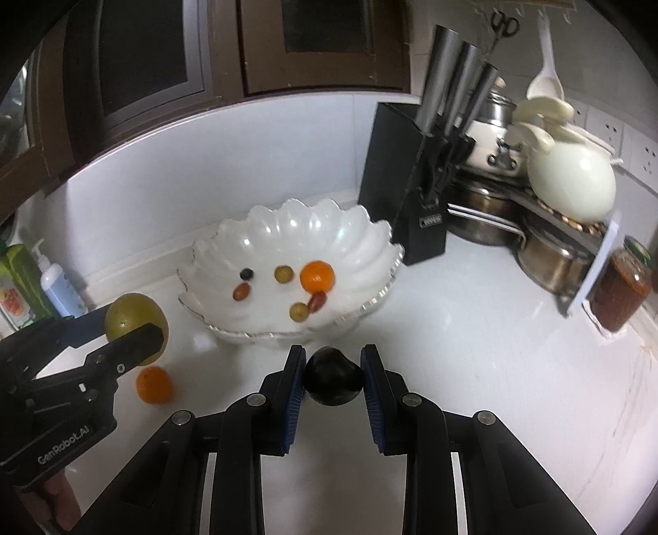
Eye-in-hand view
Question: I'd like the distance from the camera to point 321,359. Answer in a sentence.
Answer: The z-distance from the camera to point 321,359 is 108 mm.

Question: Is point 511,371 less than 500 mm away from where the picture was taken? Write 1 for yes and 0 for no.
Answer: 1

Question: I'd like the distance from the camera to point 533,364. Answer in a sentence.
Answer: The camera sees point 533,364 at a depth of 223 mm.

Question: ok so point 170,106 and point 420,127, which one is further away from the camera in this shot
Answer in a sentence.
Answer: Given point 170,106 and point 420,127, the farther one from the lens is point 170,106.

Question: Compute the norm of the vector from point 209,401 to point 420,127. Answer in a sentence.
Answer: distance from point 209,401 to point 420,127 is roughly 380 mm

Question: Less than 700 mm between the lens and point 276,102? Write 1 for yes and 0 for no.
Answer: 1

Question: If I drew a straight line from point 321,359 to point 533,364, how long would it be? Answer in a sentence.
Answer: The vector from point 321,359 to point 533,364 has a length of 280 mm.

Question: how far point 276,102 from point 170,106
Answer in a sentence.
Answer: The distance of point 276,102 from point 170,106 is about 244 mm.

